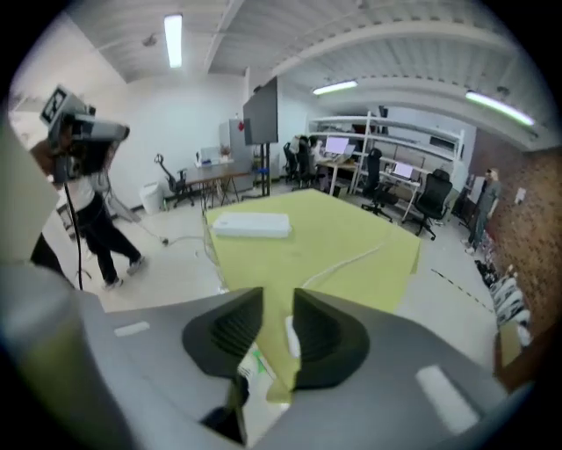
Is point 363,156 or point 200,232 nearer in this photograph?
point 200,232

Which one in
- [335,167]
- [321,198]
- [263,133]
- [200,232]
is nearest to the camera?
[321,198]

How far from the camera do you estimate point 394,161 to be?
1950 millimetres

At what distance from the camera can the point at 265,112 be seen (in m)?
1.25

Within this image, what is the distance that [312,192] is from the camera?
2.312ft

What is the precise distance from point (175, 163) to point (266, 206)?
2976 mm

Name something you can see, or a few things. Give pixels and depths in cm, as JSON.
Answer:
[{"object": "charger", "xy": [290, 336], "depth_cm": 15.5}, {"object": "power strip", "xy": [253, 227], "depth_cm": 35.1}]

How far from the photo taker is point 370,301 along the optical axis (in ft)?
0.65

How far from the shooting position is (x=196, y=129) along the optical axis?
2142 millimetres

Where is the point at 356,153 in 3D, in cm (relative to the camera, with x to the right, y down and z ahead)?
(172.3, -158.0, 253.3)

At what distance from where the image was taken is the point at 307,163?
234.0 centimetres

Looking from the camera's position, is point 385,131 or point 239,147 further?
point 385,131

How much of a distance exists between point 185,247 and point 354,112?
572.9 centimetres

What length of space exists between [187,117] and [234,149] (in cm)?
125.9

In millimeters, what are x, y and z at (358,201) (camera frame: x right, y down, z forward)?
(1686, -471, 2588)

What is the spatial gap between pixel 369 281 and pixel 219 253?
0.35 m

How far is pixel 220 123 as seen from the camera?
7.689 feet

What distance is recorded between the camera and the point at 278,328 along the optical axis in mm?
171
